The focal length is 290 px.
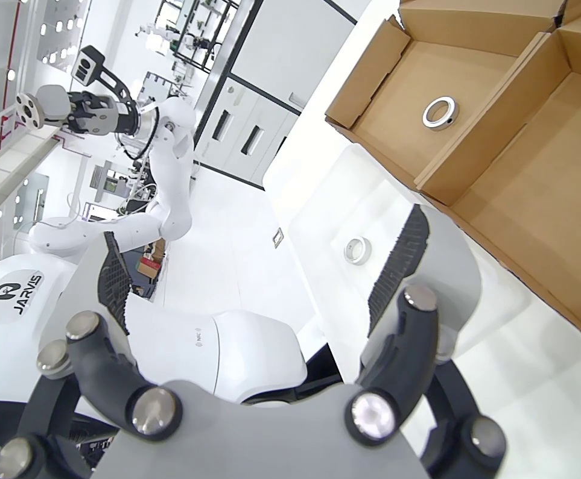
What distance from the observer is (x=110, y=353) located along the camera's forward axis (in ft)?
0.234

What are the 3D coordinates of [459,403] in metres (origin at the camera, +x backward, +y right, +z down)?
(-0.076, 0.042, 0.041)

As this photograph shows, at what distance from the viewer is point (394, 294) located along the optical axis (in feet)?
0.275

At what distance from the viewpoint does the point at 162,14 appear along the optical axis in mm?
4792

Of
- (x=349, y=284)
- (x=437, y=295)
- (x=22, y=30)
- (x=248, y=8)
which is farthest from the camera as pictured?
(x=22, y=30)

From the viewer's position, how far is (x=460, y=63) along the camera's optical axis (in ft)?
1.441

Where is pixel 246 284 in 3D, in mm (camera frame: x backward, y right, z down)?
(-2503, -415, 388)

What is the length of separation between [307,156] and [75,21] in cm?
667.7

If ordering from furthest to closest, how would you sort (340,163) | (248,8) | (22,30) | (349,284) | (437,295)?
1. (22,30)
2. (248,8)
3. (340,163)
4. (349,284)
5. (437,295)

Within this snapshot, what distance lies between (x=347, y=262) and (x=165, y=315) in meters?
0.348

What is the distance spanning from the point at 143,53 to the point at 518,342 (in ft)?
22.352

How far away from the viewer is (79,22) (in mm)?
4543

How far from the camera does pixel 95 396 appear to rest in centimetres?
5.9

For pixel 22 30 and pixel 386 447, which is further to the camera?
pixel 22 30

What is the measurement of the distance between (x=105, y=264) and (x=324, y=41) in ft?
3.736

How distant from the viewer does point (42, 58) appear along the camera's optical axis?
4683 millimetres

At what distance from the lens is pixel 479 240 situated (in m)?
0.318

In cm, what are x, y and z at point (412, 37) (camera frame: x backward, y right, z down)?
(-53.3, 23.4, -38.9)

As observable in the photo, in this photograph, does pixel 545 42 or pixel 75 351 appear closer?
pixel 75 351

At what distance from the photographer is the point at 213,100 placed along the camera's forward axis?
3.110ft

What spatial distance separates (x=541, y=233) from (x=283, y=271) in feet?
5.848

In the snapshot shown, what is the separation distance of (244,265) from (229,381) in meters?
2.136

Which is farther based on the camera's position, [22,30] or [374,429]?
[22,30]
